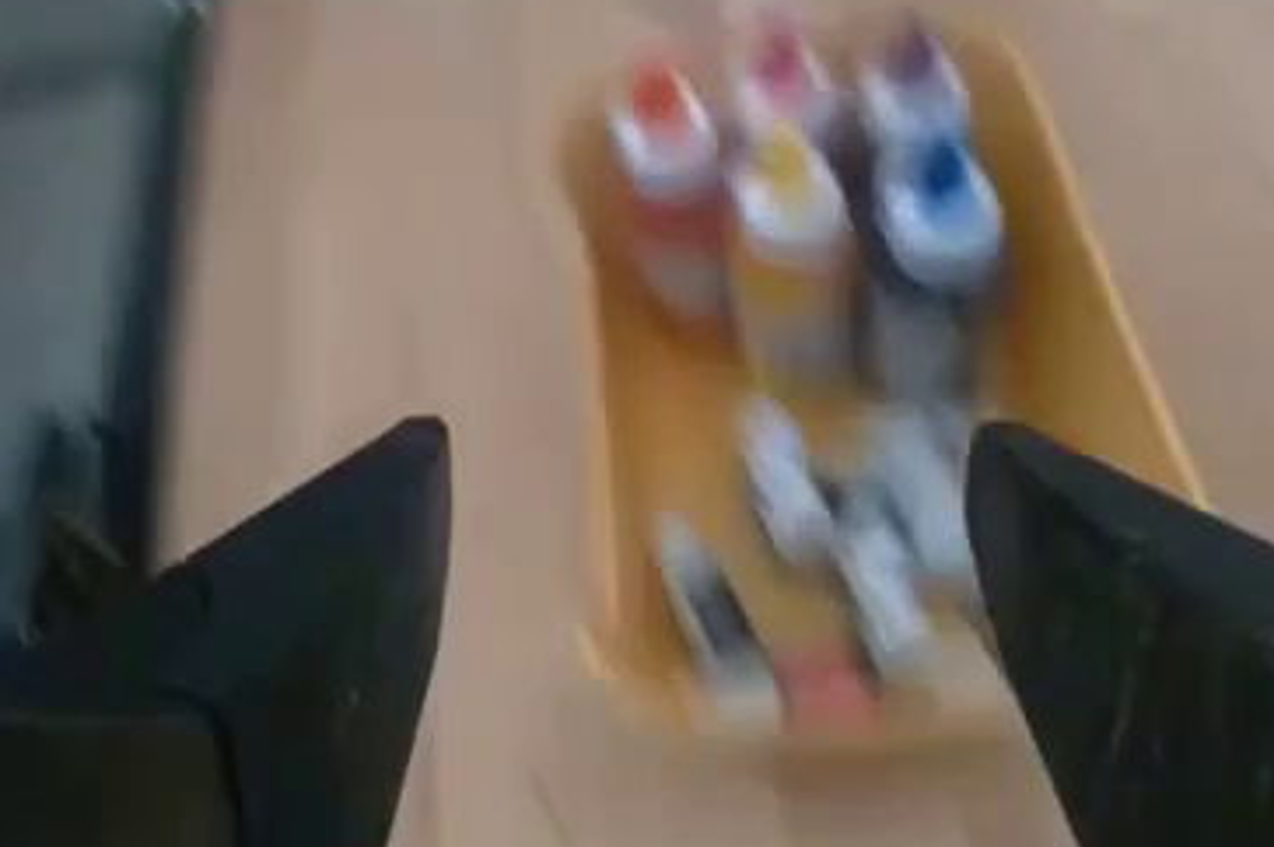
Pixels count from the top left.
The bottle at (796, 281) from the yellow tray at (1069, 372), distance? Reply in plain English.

The straight-line distance between the bottle at (796, 281) and the yellow tray at (1069, 372) is 0.078 m.

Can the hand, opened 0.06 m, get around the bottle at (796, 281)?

yep

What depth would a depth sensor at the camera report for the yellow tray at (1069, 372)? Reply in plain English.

In camera coordinates, the yellow tray at (1069, 372) has a depth of 0.308 m.

